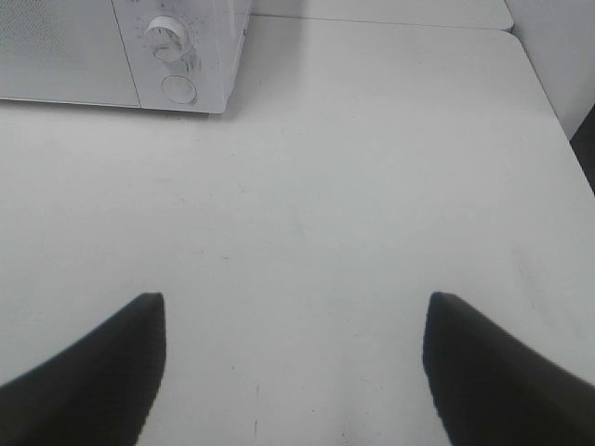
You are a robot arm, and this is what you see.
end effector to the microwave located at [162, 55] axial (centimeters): 36.8
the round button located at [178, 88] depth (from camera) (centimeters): 49.4
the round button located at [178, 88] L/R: left
